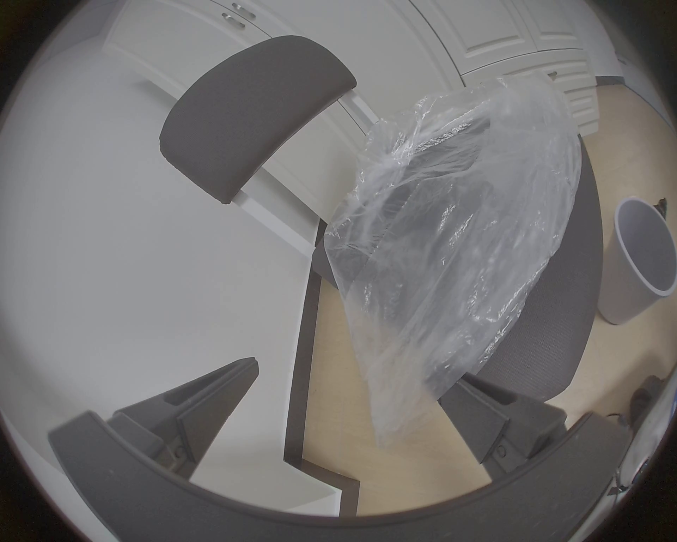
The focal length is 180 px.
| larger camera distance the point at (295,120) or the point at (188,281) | the point at (188,281) |
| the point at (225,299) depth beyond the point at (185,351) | 16.9 centimeters |
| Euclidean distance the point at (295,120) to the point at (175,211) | 61.5 centimeters |
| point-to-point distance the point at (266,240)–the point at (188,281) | 41.6 centimeters |
